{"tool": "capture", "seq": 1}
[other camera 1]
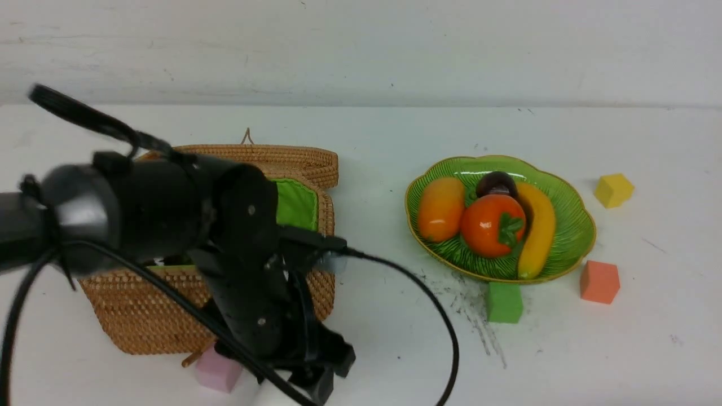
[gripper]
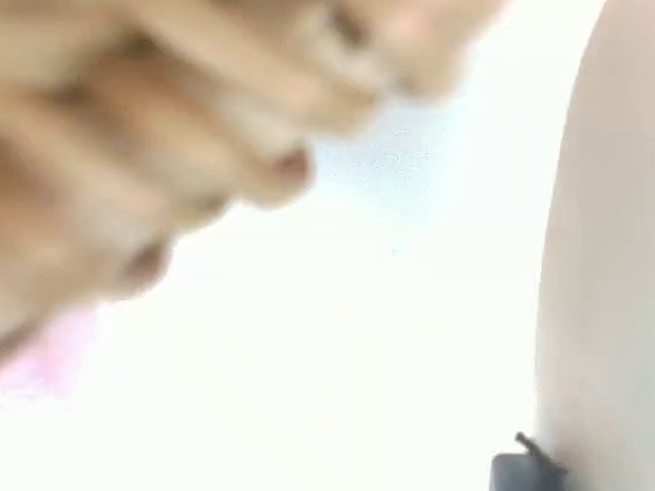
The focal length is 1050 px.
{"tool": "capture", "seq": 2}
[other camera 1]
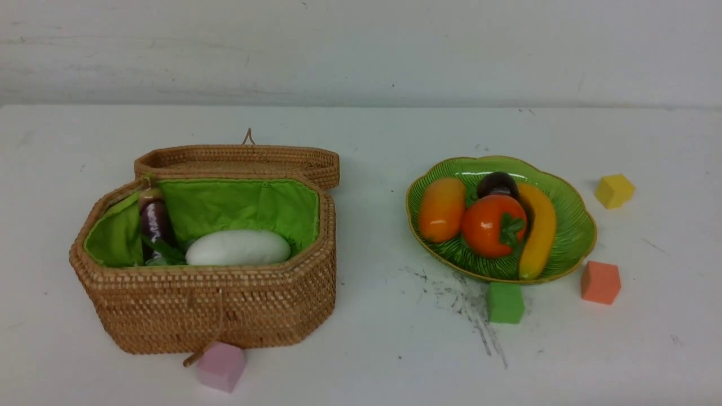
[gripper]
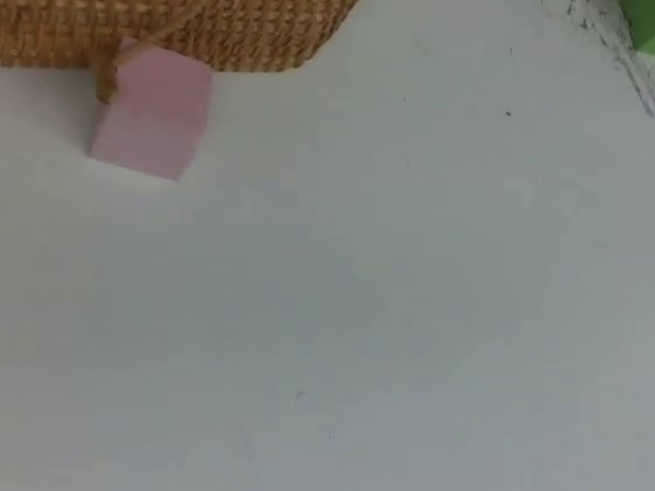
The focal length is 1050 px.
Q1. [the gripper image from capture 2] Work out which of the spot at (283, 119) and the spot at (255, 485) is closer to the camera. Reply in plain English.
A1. Going with the spot at (255, 485).

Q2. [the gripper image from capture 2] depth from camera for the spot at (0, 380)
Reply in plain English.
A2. 36.3 cm from the camera.

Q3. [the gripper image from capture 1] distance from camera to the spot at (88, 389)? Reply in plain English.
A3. Its depth is about 16.8 cm.

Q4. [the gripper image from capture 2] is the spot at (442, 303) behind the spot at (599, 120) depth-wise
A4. Nope.

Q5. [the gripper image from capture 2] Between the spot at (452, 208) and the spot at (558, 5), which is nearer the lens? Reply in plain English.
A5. The spot at (452, 208) is in front.

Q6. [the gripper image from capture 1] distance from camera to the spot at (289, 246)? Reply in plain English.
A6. It's about 16.4 cm away.

